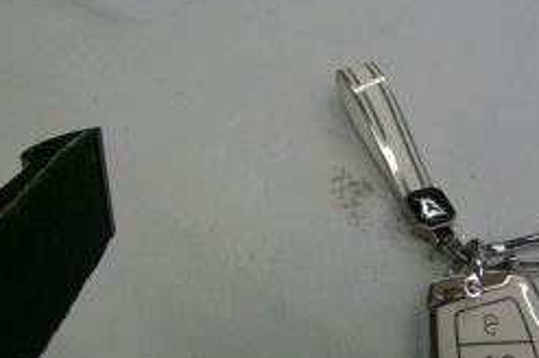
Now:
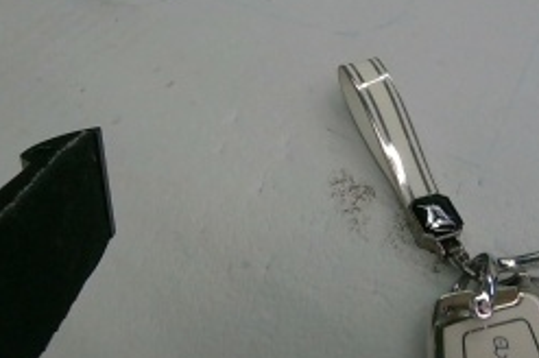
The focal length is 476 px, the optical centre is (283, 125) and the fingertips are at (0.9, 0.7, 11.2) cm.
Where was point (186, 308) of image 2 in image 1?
[197, 299]
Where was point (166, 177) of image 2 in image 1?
[176, 179]
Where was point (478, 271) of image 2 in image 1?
[470, 256]
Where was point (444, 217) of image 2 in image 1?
[437, 208]
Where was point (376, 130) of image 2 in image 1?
[372, 130]
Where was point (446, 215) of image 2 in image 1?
[439, 206]
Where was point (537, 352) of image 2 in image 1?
[525, 327]
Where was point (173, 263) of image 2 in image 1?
[183, 257]
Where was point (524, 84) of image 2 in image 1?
[515, 83]
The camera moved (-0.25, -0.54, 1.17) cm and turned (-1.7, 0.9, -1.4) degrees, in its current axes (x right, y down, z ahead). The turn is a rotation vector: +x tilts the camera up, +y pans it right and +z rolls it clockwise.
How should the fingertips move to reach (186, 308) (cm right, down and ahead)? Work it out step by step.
Same point in image 1: (197, 299)
Lens distortion: small
With the camera's turn undone = (197, 299) rotated by (1.7, -0.9, 1.4) degrees = (186, 281)
Parallax in y = 281 - 308 = -27 px
Pixels from centre = 281 - 125 = 156 px
Depth = (focal length * move down - pixels from centre * move ahead) / parallax = (476 * (-0.54) - 156 * 1.17) / (-27) = (-257.04 - 182.52) / (-27) = -439.56 / (-27) = 16.3 cm
Right of the camera = (x - centre x) * depth / focal length = (186 - 283) * 16.3 / 476 = -3.3 cm
Down from the camera = (y - centre y) * depth / focal length = (308 - 125) * 16.3 / 476 = 6.3 cm
Offset = (right, down, depth) - fingertips = (-3.3, 6.3, 16.3) - (0.9, 0.7, 11.2) = (-4.2, 5.6, 5.1) cm
Is that point where the fingertips would close? no
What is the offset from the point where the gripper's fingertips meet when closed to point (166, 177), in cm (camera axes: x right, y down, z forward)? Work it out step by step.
Same point in image 1: (176, 179)
Lens distortion: small
With the camera's turn undone = (176, 179) rotated by (1.7, -0.9, 1.4) degrees = (167, 162)
Parallax in y = 162 - 177 = -15 px
Pixels from centre = 162 - 125 = 37 px
Depth = (focal length * move down - pixels from centre * move ahead) / parallax = (476 * (-0.54) - 37 * 1.17) / (-15) = (-257.04 - 43.29) / (-15) = -300.33 / (-15) = 20.0 cm
Right of the camera = (x - centre x) * depth / focal length = (166 - 283) * 20.0 / 476 = -4.9 cm
Down from the camera = (y - centre y) * depth / focal length = (177 - 125) * 20.0 / 476 = 2.2 cm
Offset = (right, down, depth) - fingertips = (-4.9, 2.2, 20.0) - (0.9, 0.7, 11.2) = (-5.8, 1.5, 8.8) cm
Is that point where the fingertips would close? no
